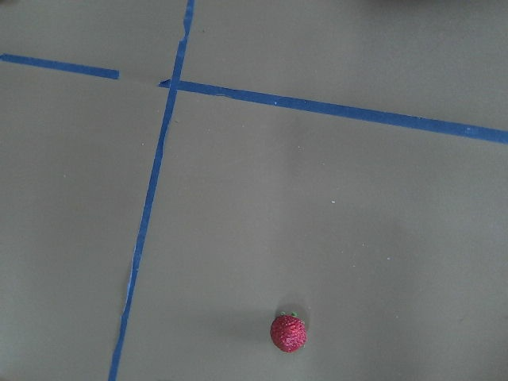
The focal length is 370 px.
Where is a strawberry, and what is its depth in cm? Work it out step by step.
Location: (288, 333)
Edges: (273, 342), (303, 322)
Size in pixels = √((303 - 273)² + (342 - 322)²) = 36 px
True size ≈ 3.2 cm
Distance from the camera = focal length · true size / size in pixels = 370 · 3.2 / 36 = 32.9 cm
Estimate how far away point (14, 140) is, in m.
0.46
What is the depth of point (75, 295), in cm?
42.3
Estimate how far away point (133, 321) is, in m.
0.40
